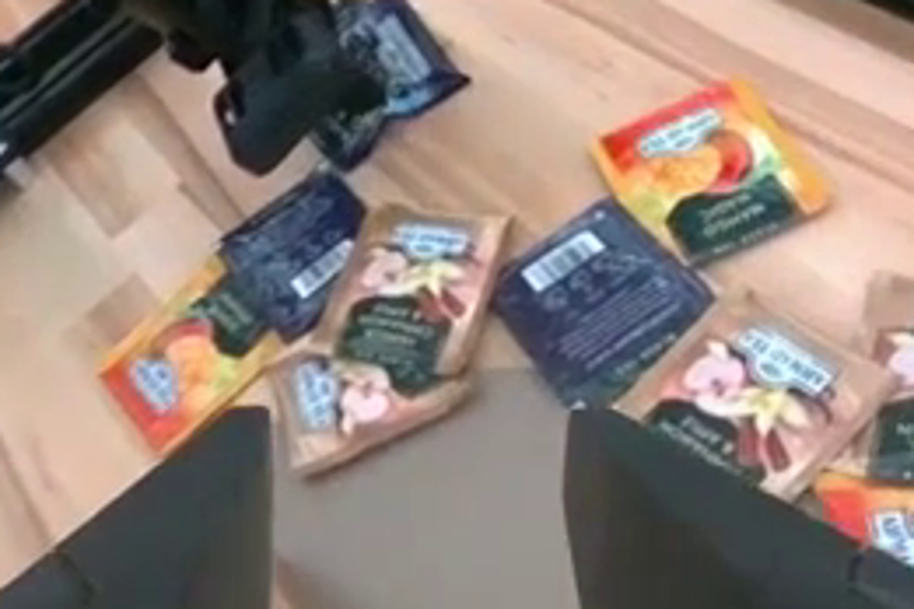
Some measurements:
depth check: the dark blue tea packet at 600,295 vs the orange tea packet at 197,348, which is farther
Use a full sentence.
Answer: Between the dark blue tea packet at 600,295 and the orange tea packet at 197,348, the object deeper in the scene is the orange tea packet.
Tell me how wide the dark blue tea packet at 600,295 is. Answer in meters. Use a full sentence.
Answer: For the dark blue tea packet at 600,295, the width is 0.064 meters.
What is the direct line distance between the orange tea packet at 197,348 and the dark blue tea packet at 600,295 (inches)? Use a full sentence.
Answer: The orange tea packet at 197,348 and the dark blue tea packet at 600,295 are 6.8 inches apart.
